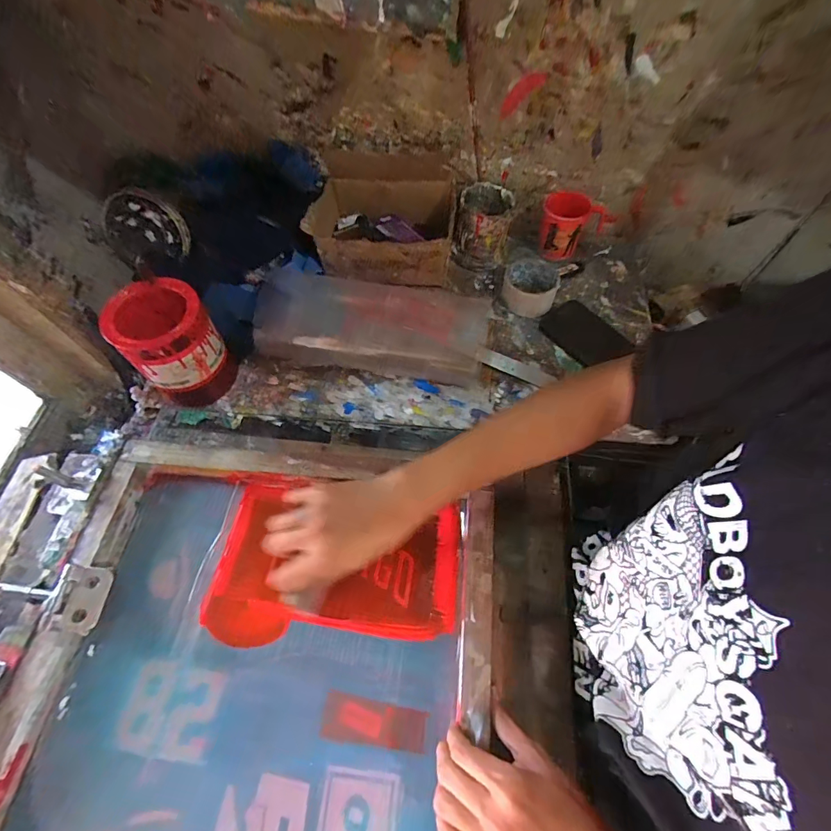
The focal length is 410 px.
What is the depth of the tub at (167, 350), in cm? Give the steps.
Edge pixels: (122, 288), (226, 393)
Physical span: about 19.3 cm
Apparent span = sqrt((226 - 122)^2 + (393 - 288)^2) = 148 px
Distance from the camera = focal length * physical span / apparent span = 410 * 19.3 / 148 = 53.5 cm
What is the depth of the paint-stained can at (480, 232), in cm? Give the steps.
Edge pixels: (488, 181), (475, 271)
Physical span: about 15.3 cm
Apparent span = sqrt((488 - 475)^2 + (271 - 181)^2) = 91 px
Distance from the camera = focal length * physical span / apparent span = 410 * 15.3 / 91 = 68.9 cm
